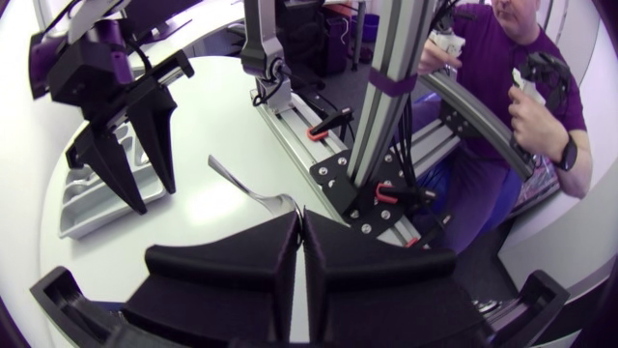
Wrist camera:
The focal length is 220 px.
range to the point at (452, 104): 48.0 centimeters
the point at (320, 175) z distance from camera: 36.2 centimeters
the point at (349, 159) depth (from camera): 38.0 centimeters
